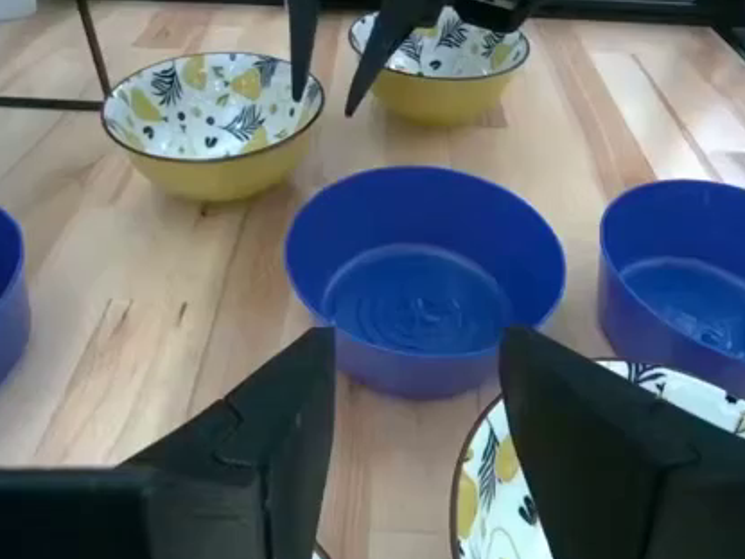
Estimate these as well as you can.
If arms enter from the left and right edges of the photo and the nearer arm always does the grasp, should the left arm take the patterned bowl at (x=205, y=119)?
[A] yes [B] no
[A] yes
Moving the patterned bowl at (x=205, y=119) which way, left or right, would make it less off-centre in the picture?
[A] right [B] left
[A] right
